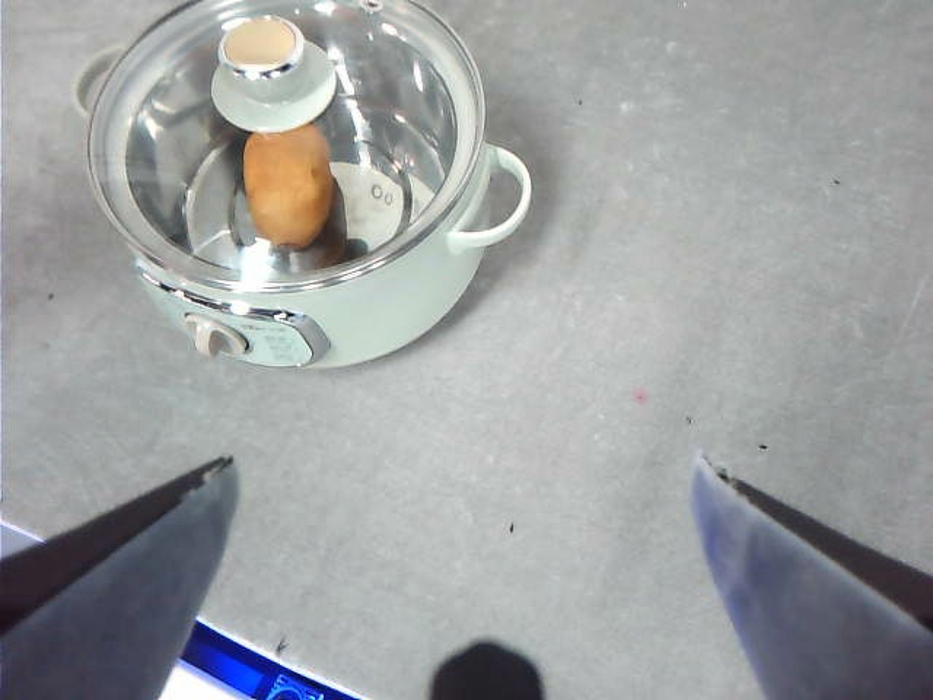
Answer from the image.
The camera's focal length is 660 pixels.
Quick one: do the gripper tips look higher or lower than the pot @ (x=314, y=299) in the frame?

Lower.

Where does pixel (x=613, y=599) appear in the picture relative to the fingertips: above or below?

Below.

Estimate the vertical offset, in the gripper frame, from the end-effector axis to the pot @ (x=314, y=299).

Down: 0.036 m.

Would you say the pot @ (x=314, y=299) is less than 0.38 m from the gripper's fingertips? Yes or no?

Yes.

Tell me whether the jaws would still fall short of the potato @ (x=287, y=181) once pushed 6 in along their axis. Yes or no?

Yes.

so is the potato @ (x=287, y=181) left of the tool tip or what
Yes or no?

Yes.

